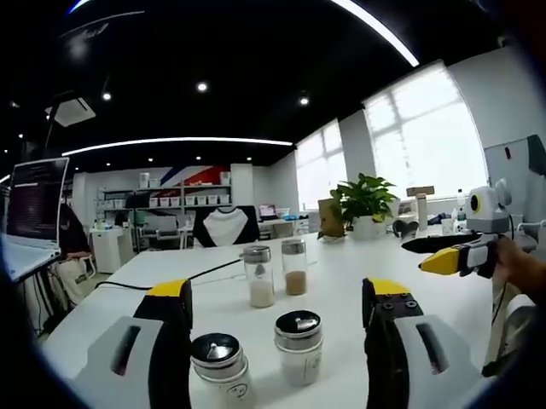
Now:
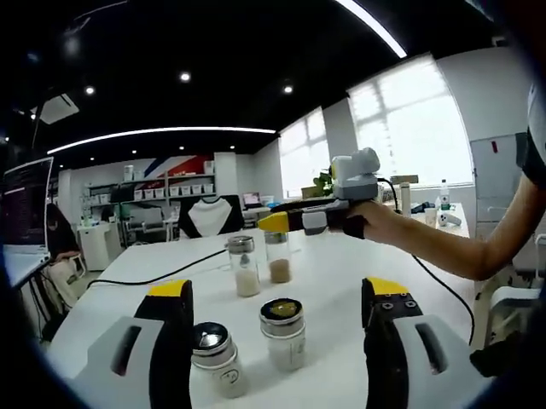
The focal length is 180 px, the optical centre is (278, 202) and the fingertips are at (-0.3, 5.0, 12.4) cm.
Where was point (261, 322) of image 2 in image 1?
[275, 335]
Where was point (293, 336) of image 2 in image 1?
[309, 351]
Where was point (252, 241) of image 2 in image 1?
[268, 251]
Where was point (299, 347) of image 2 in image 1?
[315, 362]
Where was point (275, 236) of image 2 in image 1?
[292, 246]
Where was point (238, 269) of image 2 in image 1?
[253, 279]
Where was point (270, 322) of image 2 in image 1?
[285, 335]
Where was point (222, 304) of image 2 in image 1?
[234, 314]
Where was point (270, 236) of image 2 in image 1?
[286, 246]
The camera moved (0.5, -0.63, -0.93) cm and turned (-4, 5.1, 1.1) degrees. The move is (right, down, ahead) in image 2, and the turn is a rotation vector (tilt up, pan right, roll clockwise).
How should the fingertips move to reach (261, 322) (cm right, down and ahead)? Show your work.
Match in image 1: (275, 335)
Lens distortion: too large to triangulate
Depth ~ 14.6 cm
Right of the camera ~ -1.7 cm
Down from the camera ~ 11.7 cm
From the fingertips = (right, down, depth) - fingertips = (-1.7, 11.7, 14.6) - (-0.3, 5.0, 12.4) = (-1.4, 6.7, 2.2) cm
Between the fingers? no
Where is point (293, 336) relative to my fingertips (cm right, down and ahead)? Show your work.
Match in image 1: (309, 351)
Lens distortion: too large to triangulate
Depth ~ 13.7 cm
Right of the camera ~ 1.5 cm
Down from the camera ~ 13.0 cm
From the fingertips = (right, down, depth) - fingertips = (1.5, 13.0, 13.7) - (-0.3, 5.0, 12.4) = (1.8, 8.0, 1.3) cm
Between the fingers? no
